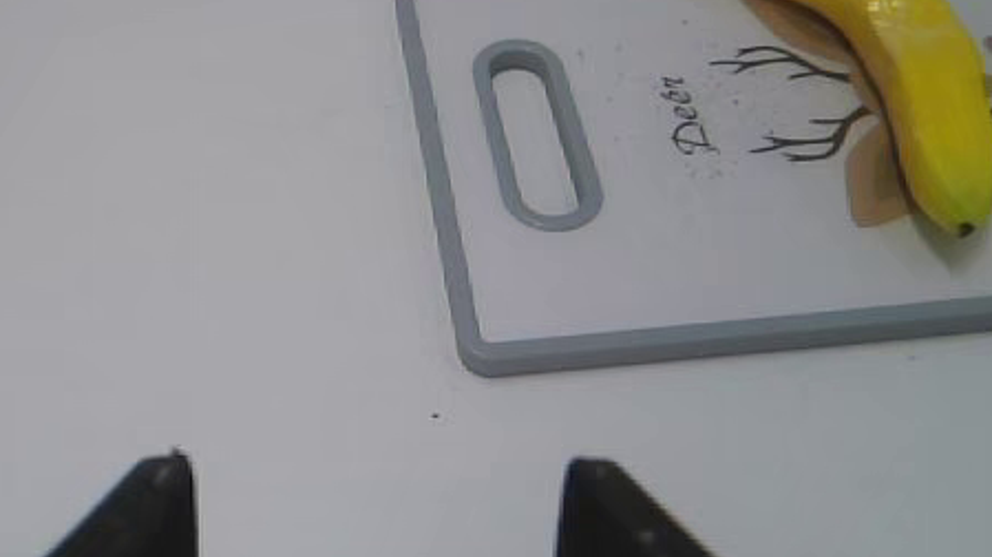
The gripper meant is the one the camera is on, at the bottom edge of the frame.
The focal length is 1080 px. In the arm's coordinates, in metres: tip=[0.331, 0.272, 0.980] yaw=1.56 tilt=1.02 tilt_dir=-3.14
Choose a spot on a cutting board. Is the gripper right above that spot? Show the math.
Cutting board: at (661, 162)
Spot straight below the gripper: below the picture
Error right in the picture ≈ 0.118 m
Error up in the picture ≈ 0.257 m
Picture right, in the arm's axes = (cos(yaw), sin(yaw)) = (cos(1.56), sin(1.56)) = (0.011, 1.000)
Picture up, in the arm's axes = (-sin(yaw), cos(yaw)) = (-1.000, 0.011)
Move = error right · picture right + error up · picture up = 0.118 · (0.011, 1.000) + 0.257 · (-1.000, 0.011) = (-0.256, 0.121) m
New position = tip + move = (0.331, 0.272) + (-0.256, 0.121) = (0.075, 0.393) m
Length of the move = √((-0.256)² + 0.121²) = 0.283 m
Lined up (within 0.02 m)? 0.283 ≥ 0.02, so no
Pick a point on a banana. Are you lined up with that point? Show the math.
Banana: at (920, 58)
Spot straight below the gripper: below the picture
Error right in the picture ≈ 0.217 m
Error up in the picture ≈ 0.283 m
Picture right, in the arm's axes = (cos(yaw), sin(yaw)) = (cos(1.56), sin(1.56)) = (0.011, 1.000)
Picture up, in the arm's axes = (-sin(yaw), cos(yaw)) = (-1.000, 0.011)
Move = error right · picture right + error up · picture up = 0.217 · (0.011, 1.000) + 0.283 · (-1.000, 0.011) = (-0.281, 0.220) m
New position = tip + move = (0.331, 0.272) + (-0.281, 0.220) = (0.050, 0.492) m
Length of the move = √((-0.281)² + 0.220²) = 0.357 m
Lined up (within 0.02 m)? 0.357 ≥ 0.02, so no
